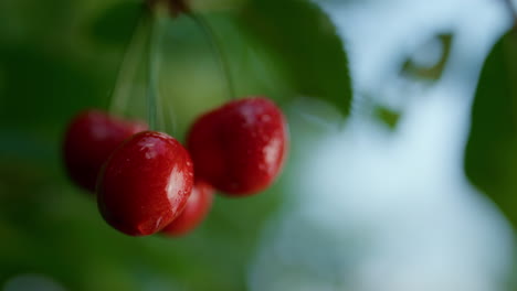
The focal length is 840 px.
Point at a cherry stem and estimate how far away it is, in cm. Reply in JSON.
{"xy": [153, 75], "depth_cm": 19.4}
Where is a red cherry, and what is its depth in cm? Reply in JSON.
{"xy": [145, 184], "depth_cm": 16.4}
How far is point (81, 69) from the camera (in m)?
0.261
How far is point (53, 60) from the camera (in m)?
0.261
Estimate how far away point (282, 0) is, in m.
0.206
